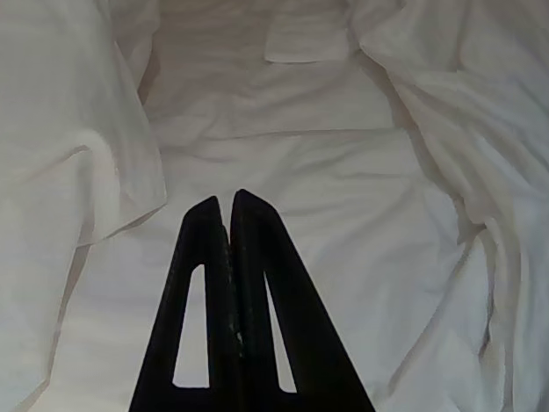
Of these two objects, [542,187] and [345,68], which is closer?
[542,187]

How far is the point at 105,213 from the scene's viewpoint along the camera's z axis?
37.6 centimetres

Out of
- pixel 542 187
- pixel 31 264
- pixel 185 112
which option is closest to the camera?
pixel 31 264

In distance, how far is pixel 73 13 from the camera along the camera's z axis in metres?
0.345

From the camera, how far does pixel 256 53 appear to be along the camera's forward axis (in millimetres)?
576

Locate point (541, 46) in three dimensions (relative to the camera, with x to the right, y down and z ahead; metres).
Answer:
(0.201, -0.121, 0.485)

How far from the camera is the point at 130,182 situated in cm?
38.0

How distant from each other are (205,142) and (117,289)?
0.487ft

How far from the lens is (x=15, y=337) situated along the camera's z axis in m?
0.337

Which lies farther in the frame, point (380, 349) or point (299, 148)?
point (299, 148)

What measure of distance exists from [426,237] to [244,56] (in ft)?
0.890

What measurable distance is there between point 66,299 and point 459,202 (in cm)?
27.2

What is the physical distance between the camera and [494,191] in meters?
0.402

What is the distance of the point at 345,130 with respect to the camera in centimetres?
47.5

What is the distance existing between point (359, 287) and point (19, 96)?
0.249 m

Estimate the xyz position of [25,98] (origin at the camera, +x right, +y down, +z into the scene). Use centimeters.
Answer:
(-14.7, -6.4, 32.5)

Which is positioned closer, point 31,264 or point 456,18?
point 31,264

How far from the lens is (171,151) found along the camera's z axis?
0.461 m

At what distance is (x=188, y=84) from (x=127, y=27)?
10.8cm

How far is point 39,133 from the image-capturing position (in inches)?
12.86

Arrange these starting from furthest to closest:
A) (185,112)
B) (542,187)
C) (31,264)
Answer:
1. (185,112)
2. (542,187)
3. (31,264)

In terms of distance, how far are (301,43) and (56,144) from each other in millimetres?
316

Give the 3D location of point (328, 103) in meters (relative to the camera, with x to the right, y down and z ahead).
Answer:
(0.044, -0.086, 0.504)
